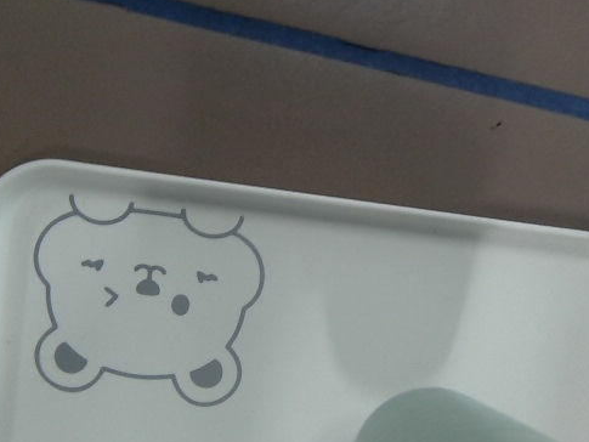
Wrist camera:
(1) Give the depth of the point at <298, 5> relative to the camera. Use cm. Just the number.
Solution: 26
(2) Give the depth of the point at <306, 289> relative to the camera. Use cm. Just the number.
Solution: 26
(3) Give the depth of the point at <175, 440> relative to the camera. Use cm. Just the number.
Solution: 26
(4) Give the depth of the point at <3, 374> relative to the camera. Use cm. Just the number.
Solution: 25
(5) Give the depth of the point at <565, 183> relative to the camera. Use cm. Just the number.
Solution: 27
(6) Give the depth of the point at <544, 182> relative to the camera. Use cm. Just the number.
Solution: 27
